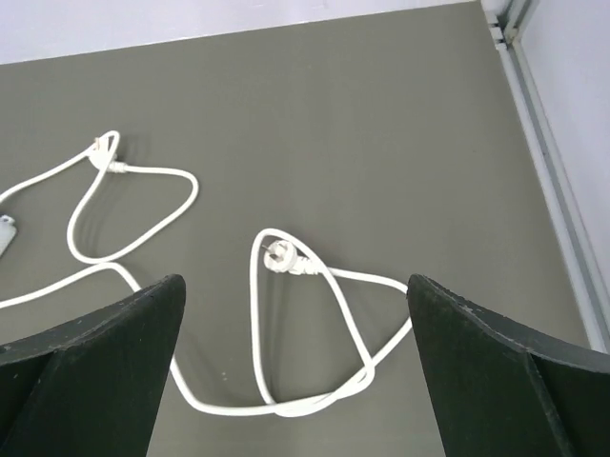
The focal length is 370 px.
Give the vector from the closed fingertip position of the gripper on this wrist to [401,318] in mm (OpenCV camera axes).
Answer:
(99, 66, 218)

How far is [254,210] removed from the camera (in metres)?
0.43

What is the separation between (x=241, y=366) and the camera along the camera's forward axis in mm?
368

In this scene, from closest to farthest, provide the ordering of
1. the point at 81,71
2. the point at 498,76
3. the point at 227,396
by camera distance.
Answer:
the point at 227,396 → the point at 498,76 → the point at 81,71

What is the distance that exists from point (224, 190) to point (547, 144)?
38.1 cm

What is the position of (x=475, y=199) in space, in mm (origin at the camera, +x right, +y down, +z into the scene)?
(185, -35, 404)

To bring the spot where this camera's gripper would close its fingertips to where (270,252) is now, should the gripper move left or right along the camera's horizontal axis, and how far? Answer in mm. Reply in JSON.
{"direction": "left", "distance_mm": 31}

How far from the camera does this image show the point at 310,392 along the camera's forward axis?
13.86 inches

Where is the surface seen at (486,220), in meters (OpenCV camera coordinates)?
(0.193, -0.012, 0.394)

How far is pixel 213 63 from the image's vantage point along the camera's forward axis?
0.52m

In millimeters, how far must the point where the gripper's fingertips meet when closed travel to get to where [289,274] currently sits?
249

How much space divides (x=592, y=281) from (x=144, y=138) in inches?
21.09

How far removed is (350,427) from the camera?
0.34m

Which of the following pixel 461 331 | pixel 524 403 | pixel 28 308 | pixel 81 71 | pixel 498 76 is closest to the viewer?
pixel 524 403

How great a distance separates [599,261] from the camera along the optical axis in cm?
37.6

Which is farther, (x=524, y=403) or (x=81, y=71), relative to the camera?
(x=81, y=71)

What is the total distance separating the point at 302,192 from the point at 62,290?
0.964 feet

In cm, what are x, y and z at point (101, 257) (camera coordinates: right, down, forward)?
(-23.5, 3.0, 42.8)

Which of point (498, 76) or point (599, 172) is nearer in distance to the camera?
point (599, 172)

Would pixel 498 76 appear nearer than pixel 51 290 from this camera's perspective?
No

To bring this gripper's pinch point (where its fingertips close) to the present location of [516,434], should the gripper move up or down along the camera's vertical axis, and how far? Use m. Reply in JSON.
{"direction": "down", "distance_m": 0.021}

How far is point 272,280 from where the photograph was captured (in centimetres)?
39.6

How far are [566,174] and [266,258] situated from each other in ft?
1.14

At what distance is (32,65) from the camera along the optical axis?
21.90 inches

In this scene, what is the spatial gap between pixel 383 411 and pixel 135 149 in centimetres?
42.0

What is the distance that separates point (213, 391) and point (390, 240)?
235mm

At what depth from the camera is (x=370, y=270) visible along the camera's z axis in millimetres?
388
